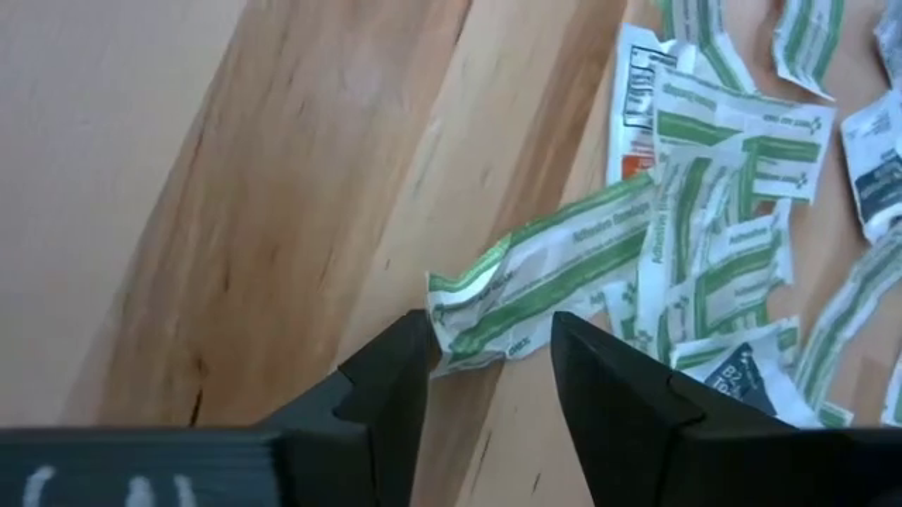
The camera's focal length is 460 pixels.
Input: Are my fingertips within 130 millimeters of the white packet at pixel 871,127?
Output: Nope.
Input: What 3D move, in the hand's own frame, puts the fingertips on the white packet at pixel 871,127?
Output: 165 millimeters right, 42 millimeters up, 101 millimeters forward.
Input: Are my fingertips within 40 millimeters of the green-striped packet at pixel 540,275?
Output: Yep.
